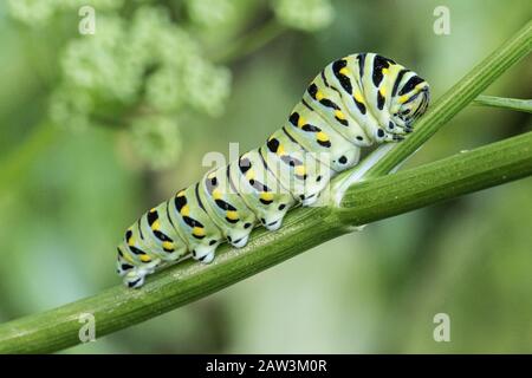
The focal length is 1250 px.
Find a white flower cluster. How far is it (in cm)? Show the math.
Position in the image: (136, 78)
Opposite edges: (13, 12), (224, 102)
Span in the image = √((224 - 13)² + (102 - 12)²) = 229 px
Real span ≈ 4.0 cm
Distance from the camera = focal length · real span / span in the image = 1250 · 4.0 / 229 = 21.8 cm
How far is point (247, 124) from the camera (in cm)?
29.3
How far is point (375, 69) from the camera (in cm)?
16.8
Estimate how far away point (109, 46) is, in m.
0.21
